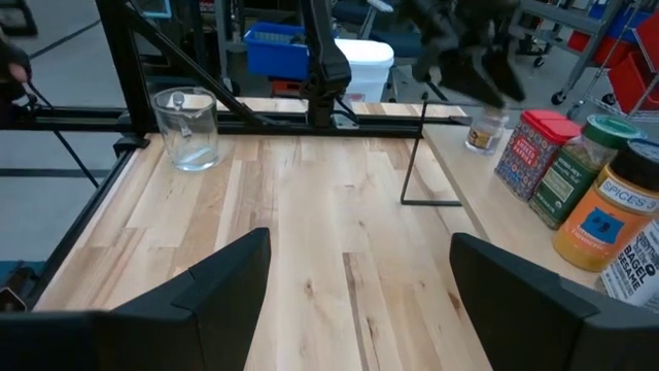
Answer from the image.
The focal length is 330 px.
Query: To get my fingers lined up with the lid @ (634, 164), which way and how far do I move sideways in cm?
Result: 21.2 cm to the right
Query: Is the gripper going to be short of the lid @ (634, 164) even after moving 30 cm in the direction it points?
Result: no
